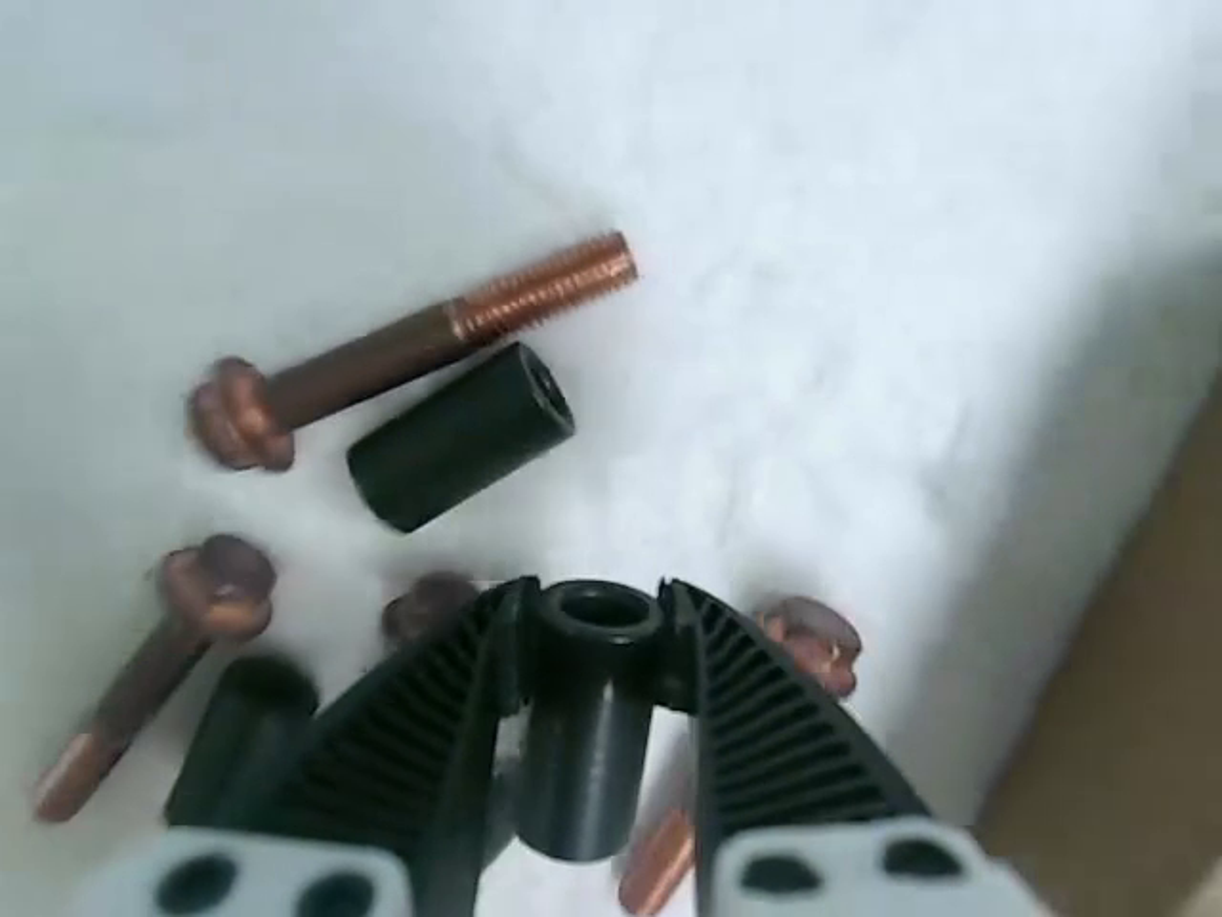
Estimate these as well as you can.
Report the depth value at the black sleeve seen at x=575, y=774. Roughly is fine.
12 centimeters from the camera.

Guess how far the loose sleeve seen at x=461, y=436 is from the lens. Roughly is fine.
Close to 13 centimeters.

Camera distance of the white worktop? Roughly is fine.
Close to 14 centimeters.

